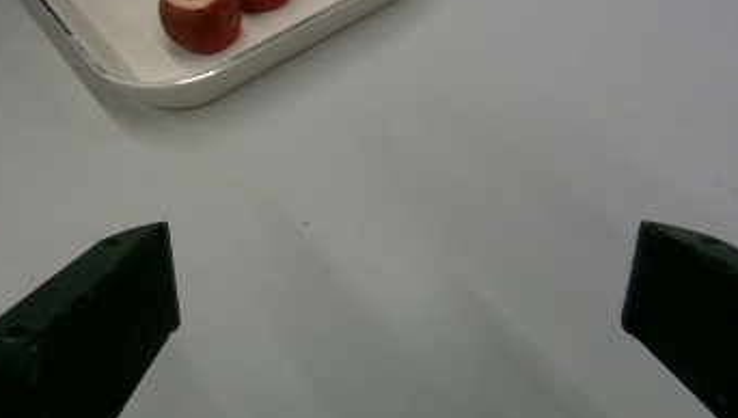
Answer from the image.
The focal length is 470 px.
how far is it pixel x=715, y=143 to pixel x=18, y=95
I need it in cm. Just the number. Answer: 25.5
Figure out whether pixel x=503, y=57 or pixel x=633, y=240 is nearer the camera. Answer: pixel x=633, y=240
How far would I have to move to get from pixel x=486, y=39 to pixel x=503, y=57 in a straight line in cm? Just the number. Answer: 1.2
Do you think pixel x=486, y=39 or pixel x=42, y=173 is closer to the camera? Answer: pixel x=42, y=173
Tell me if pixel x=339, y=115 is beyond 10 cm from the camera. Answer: Yes
